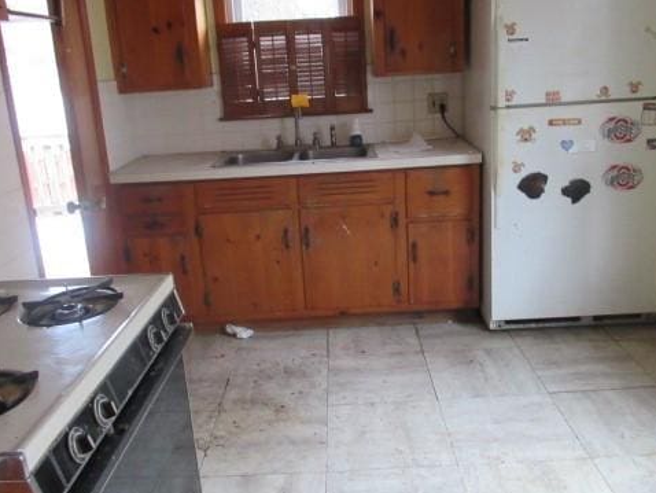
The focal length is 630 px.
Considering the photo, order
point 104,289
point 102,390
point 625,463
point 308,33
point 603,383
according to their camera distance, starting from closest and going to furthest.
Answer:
point 102,390 → point 104,289 → point 625,463 → point 603,383 → point 308,33

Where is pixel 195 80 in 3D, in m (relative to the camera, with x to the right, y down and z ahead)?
(-0.69, -0.87, 3.27)

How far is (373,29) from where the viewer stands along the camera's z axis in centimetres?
326

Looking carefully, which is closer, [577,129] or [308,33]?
[577,129]

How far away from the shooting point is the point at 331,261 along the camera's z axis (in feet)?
10.5

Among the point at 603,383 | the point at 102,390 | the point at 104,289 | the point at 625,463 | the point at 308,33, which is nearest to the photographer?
the point at 102,390

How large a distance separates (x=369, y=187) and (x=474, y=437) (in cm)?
132

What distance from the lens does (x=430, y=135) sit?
3.60m

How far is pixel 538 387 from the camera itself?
8.55 ft

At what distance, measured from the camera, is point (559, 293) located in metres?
3.04

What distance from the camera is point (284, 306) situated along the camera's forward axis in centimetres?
328

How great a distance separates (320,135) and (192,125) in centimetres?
74

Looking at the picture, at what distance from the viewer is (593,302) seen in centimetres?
304

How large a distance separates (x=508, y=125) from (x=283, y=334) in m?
1.53

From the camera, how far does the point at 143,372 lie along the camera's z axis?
1237 millimetres

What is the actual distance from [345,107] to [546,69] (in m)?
1.18

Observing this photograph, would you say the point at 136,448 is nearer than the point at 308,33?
Yes

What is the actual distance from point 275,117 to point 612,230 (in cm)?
187

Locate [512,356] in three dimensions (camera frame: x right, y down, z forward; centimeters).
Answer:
(85, 50, 289)

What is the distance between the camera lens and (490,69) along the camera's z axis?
283cm

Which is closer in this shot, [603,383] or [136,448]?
[136,448]

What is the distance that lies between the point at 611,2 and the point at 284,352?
2.17 meters

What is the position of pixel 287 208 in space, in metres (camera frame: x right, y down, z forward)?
(-0.20, -0.19, 3.13)
